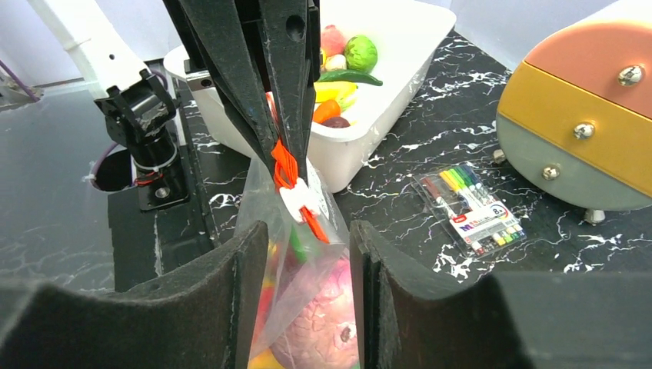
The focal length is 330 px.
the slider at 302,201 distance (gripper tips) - 2 cm
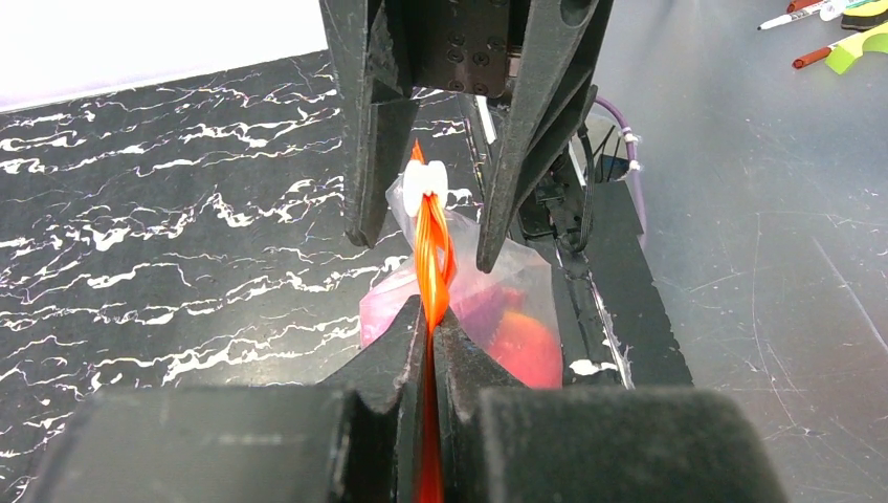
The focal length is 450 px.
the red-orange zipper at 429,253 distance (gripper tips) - 3 cm
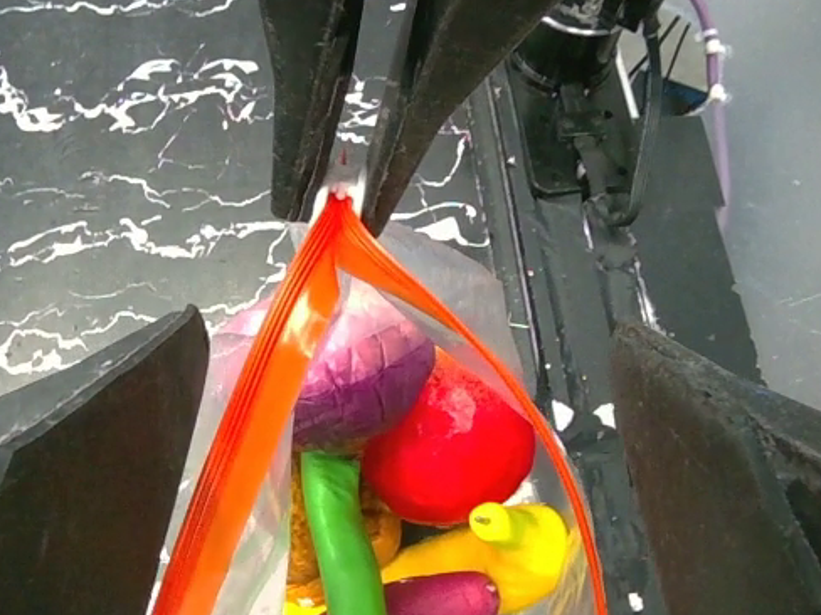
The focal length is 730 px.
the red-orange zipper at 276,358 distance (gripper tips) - 3 cm
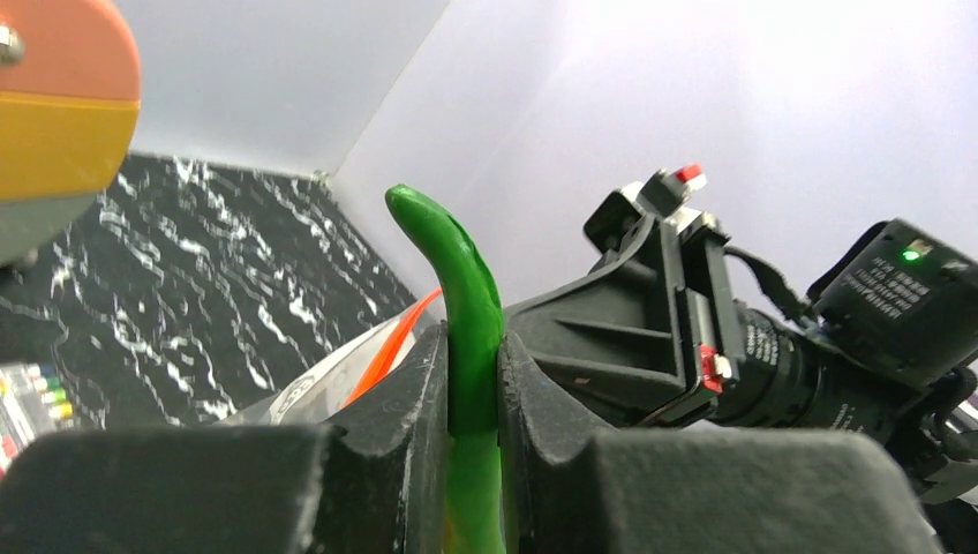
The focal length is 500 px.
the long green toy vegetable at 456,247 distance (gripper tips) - 4 cm
